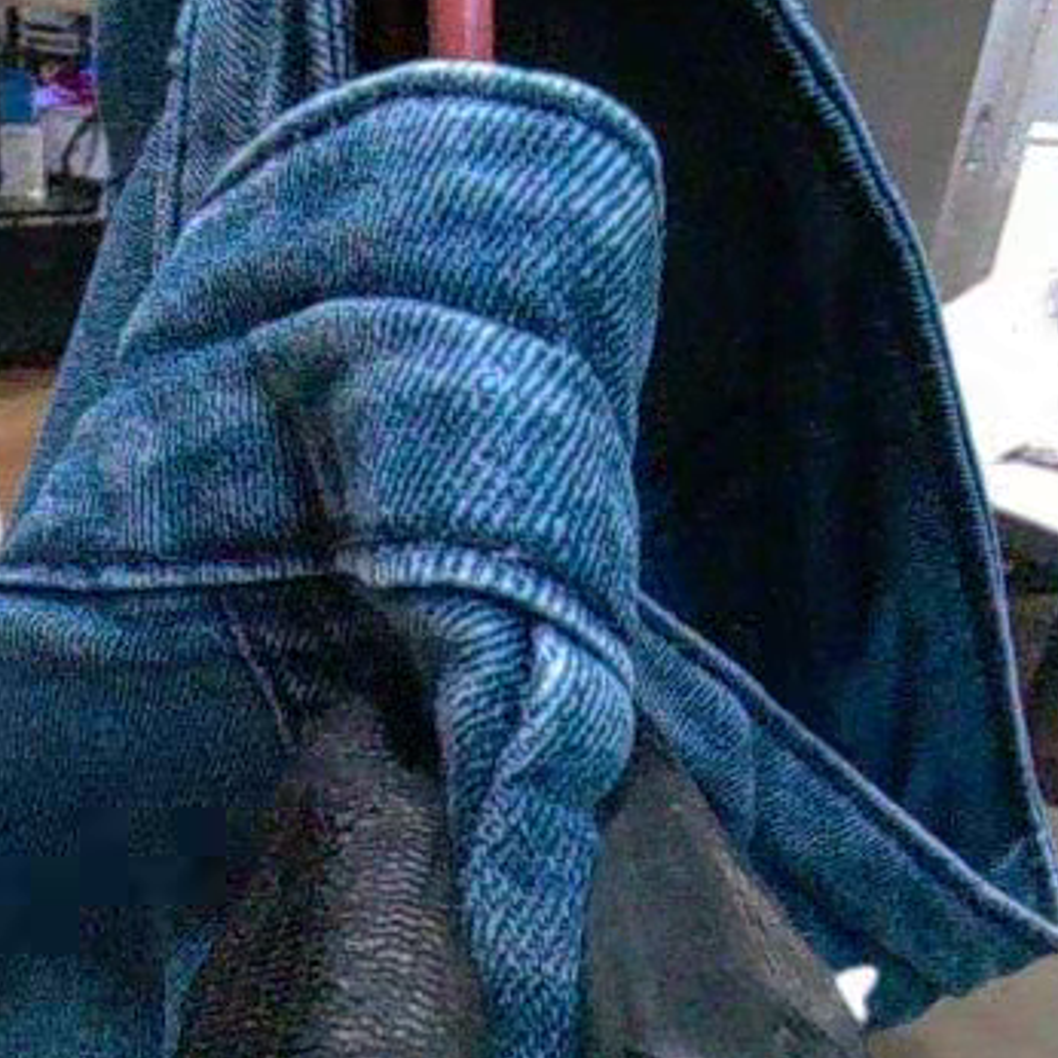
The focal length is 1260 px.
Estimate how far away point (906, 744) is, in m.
0.128
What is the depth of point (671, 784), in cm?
7.2
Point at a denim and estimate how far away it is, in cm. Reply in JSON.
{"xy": [518, 386], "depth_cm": 7.4}
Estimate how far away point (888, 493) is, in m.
0.123
